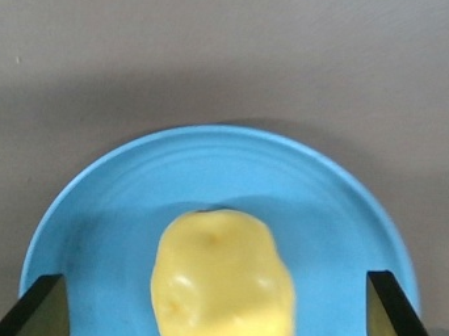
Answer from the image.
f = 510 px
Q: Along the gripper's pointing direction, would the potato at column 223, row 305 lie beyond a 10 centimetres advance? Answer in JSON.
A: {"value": false}
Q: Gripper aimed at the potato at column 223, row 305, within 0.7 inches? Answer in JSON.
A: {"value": false}
